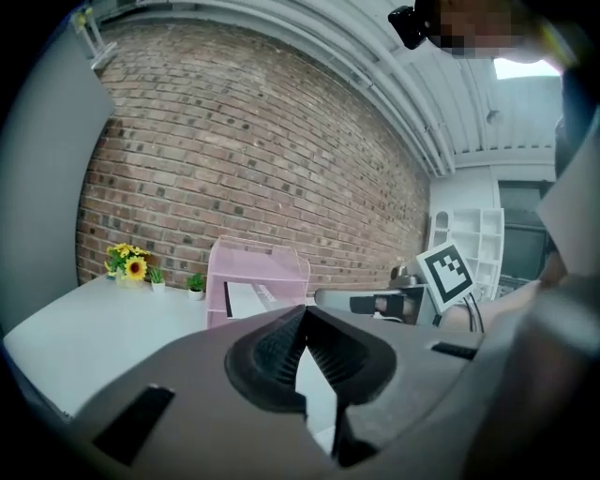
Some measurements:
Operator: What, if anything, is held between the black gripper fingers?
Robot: Nothing
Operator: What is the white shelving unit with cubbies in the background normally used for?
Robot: It is normally used for storing or displaying things.
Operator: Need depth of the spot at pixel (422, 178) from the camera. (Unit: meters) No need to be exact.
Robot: Around 1.61 m.
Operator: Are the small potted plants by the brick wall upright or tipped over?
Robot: The small potted plants are upright.
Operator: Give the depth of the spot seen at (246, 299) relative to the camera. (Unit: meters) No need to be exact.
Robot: 0.32 m.
